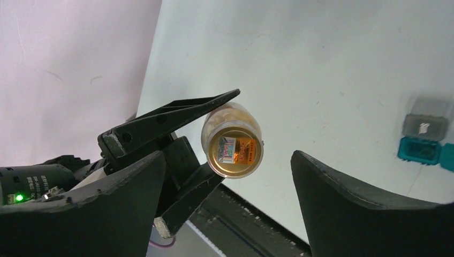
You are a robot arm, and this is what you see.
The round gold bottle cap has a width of 4 cm.
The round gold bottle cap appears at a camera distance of 16 cm.
